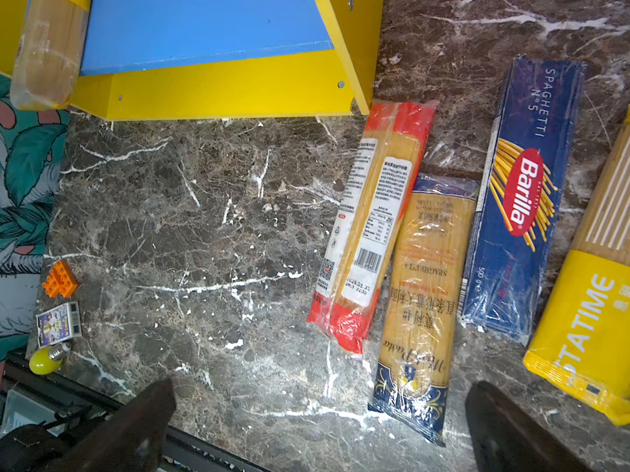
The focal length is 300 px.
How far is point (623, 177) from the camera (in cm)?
28.4
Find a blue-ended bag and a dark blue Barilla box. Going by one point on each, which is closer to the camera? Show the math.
Blue-ended bag: pixel (419, 303), depth ~ 32.3 cm
Dark blue Barilla box: pixel (520, 198), depth ~ 29.1 cm
Comparison: 29.1 < 32.3
Answer: dark blue Barilla box
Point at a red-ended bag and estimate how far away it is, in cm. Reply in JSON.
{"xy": [371, 224], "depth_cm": 34.0}
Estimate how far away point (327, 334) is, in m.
0.358
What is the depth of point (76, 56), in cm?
37.5
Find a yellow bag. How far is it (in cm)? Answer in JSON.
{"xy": [621, 257], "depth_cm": 27.5}
